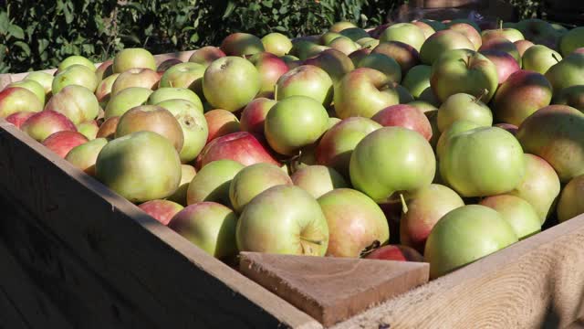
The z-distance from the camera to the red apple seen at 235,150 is 94 cm.
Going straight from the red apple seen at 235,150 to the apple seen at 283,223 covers 22 cm.
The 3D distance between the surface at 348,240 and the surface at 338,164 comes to 14 cm.
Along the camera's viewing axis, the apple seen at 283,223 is 73 cm out.
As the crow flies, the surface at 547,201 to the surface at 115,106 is 52 cm.
